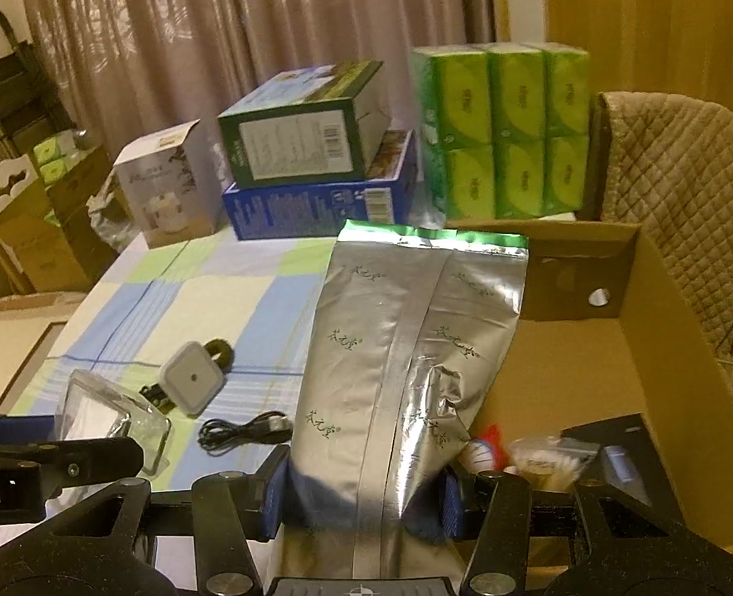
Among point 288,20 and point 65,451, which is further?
point 288,20

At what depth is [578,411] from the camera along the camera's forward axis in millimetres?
394

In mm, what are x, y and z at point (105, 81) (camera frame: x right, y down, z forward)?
(-1097, -962, 1532)

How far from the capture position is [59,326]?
0.939m

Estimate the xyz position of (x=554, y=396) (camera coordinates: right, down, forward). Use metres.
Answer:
(0.187, 0.094, 0.412)

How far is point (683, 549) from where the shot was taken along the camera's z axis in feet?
0.176

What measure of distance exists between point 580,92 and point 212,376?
620 millimetres

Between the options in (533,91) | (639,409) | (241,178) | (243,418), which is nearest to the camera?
(639,409)

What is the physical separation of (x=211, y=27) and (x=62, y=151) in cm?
69.5

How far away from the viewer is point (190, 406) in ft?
1.472

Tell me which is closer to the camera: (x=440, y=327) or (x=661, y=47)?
(x=440, y=327)

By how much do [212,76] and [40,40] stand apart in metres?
0.978

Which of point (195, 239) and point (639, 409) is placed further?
point (195, 239)

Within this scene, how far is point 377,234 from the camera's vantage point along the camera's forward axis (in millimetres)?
156

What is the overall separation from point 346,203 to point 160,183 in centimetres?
32.1

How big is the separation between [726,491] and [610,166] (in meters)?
0.570

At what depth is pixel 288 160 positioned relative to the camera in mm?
620

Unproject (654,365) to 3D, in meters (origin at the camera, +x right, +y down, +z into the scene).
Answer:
(0.281, 0.058, 0.370)

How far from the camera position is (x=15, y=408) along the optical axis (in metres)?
0.495

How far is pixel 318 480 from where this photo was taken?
10.7 cm

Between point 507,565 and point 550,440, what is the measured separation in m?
0.289

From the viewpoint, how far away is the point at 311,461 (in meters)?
0.112

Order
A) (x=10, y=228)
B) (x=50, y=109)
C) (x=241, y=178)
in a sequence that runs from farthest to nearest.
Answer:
(x=50, y=109) → (x=10, y=228) → (x=241, y=178)
